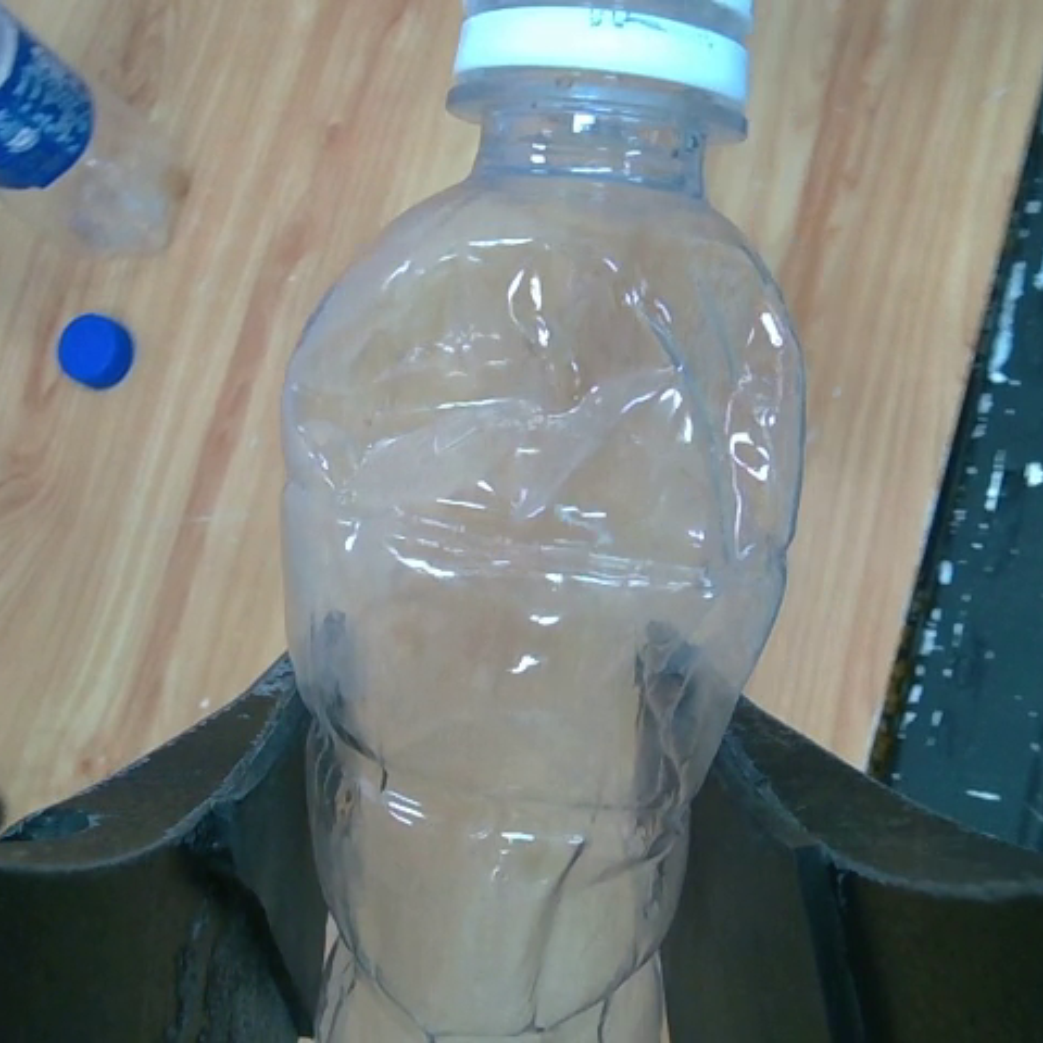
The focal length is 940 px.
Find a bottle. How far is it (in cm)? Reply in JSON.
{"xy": [542, 392], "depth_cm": 8.9}
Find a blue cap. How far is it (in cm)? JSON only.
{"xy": [92, 342], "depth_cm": 38.6}
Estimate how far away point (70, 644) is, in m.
0.383
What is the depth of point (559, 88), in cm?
8.9
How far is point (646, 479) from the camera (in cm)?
8.8
